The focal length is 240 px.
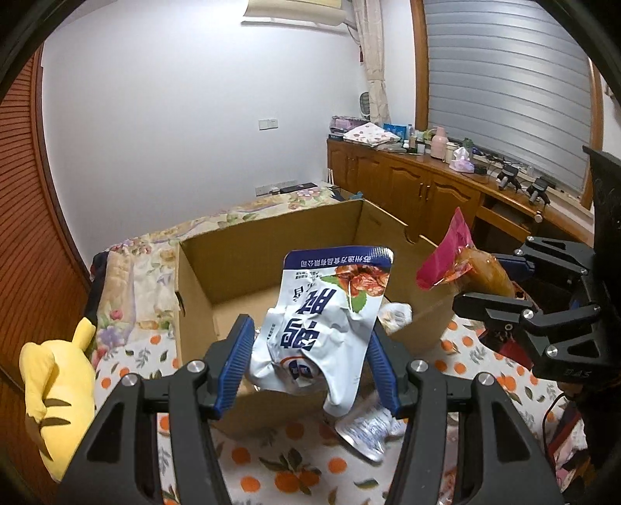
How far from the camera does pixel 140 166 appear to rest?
4.592ft

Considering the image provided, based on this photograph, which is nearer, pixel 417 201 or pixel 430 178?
pixel 430 178

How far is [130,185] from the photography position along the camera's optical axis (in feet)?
4.663

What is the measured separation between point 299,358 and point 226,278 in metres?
0.281

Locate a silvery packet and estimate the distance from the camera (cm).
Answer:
[369, 431], 18.8 cm

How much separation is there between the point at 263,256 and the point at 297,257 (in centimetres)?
22.9

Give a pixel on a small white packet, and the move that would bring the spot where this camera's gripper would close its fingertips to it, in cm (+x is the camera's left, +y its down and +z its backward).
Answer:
(396, 315), offset (-12.0, 4.3, -17.5)

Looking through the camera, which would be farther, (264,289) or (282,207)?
(282,207)

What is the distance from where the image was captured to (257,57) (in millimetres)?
1382

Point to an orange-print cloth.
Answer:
(280, 466)

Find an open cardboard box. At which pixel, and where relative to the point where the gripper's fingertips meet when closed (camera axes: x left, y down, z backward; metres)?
[241, 256], offset (0.100, -0.036, -0.214)

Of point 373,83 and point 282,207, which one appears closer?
point 282,207

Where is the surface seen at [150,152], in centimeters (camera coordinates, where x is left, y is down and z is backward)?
(120.5, -80.0, -139.3)

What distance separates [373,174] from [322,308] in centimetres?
183.9

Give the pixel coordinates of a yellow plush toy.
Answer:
[54, 389]

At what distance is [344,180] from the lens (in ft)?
6.945

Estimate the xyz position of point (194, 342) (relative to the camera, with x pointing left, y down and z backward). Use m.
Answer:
(0.110, 0.081, -0.202)

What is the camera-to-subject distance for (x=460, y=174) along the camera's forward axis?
112.7 cm

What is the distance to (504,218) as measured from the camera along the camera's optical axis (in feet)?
3.032

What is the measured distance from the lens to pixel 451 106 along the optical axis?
1.290 metres

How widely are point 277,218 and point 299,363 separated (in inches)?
10.54

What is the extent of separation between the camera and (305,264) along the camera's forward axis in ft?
0.447
